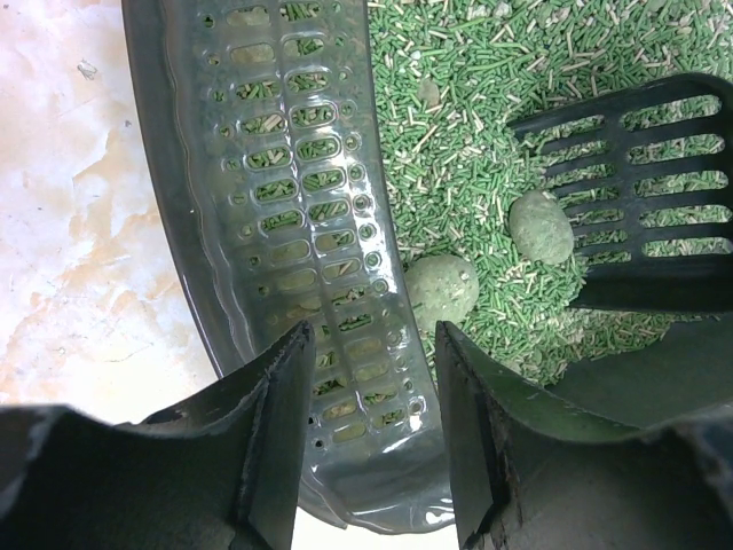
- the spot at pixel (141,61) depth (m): 0.13
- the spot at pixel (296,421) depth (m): 0.12
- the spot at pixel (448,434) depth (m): 0.12
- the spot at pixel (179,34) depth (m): 0.12
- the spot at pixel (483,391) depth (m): 0.09
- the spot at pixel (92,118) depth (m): 0.19
